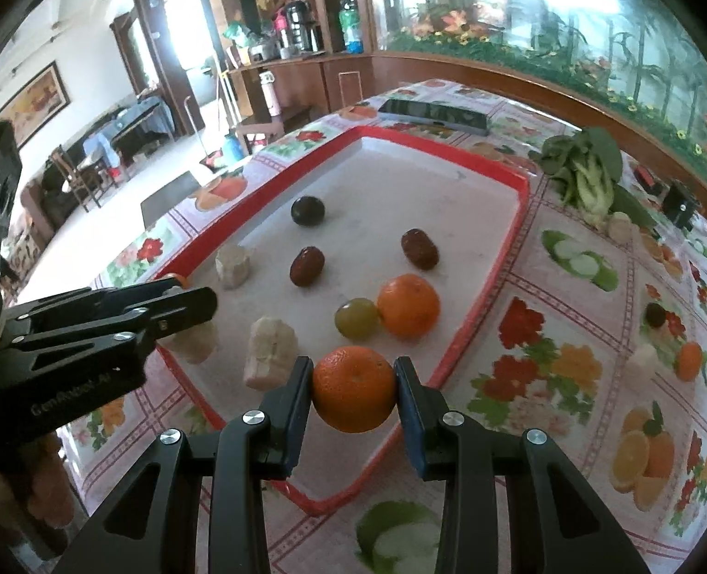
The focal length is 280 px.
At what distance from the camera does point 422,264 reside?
0.19 meters

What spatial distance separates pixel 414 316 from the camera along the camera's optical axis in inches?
5.82

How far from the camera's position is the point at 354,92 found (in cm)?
119.1

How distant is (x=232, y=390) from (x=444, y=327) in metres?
0.14

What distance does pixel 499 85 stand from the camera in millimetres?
809

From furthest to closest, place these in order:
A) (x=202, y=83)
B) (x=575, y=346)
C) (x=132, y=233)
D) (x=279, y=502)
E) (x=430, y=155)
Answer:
(x=202, y=83) > (x=132, y=233) > (x=430, y=155) > (x=575, y=346) > (x=279, y=502)

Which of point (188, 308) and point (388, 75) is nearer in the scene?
point (188, 308)

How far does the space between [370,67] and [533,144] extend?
1172 mm

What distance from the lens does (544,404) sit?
0.13 meters

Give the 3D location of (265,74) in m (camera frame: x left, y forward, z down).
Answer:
(0.419, 1.034, -1.027)

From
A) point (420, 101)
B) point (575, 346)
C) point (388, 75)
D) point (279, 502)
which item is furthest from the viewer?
point (388, 75)

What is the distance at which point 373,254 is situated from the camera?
8.24 inches

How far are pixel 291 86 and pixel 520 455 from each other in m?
1.67

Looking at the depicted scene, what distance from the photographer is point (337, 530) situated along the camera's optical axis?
107 millimetres

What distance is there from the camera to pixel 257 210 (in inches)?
9.59

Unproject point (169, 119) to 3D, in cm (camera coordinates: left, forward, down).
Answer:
(236.1, 259.7, -218.0)

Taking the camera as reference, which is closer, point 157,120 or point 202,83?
point 157,120

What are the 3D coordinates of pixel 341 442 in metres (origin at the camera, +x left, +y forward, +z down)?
(0.006, 0.135, 0.083)

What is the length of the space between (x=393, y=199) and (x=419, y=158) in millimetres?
74

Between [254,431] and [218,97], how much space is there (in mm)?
2384

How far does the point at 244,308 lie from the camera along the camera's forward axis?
0.19 m

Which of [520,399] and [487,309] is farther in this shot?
[487,309]

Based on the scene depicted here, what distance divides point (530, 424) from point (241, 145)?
5.607 ft
